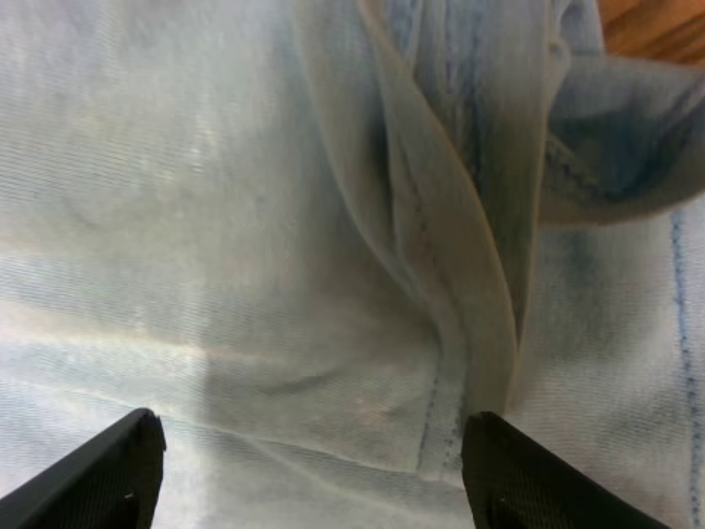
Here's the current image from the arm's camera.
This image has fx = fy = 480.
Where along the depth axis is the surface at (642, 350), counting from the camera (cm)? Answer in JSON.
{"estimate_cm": 10.7}
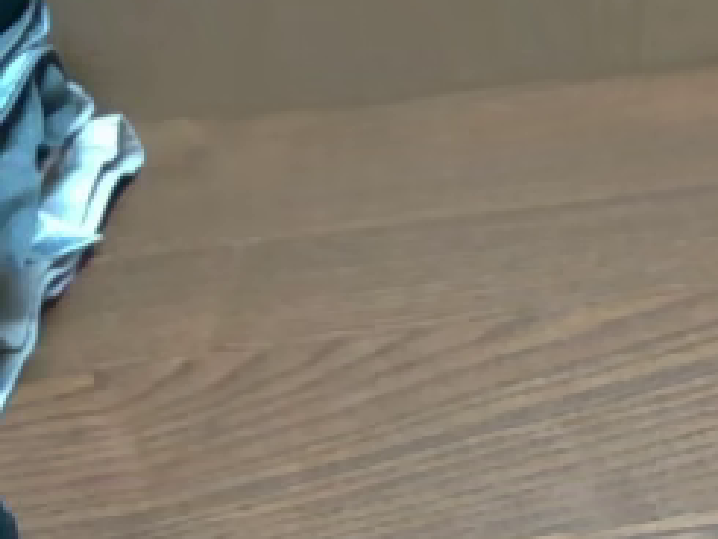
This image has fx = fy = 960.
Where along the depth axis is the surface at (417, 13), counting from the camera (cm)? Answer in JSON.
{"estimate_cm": 58.6}
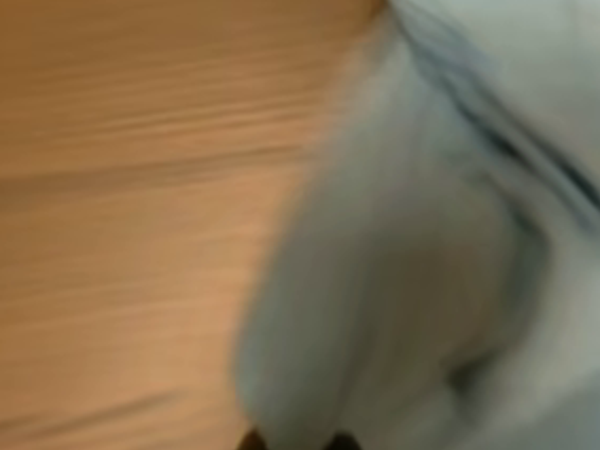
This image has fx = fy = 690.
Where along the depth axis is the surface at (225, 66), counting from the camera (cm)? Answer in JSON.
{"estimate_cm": 28.2}
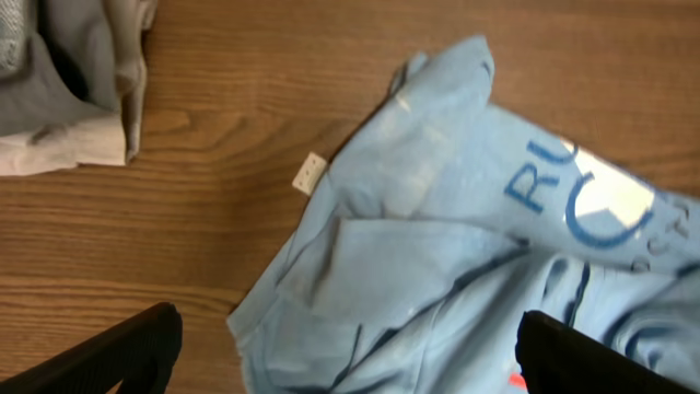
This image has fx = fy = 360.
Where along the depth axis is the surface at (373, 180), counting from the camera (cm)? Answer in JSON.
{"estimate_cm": 23.4}
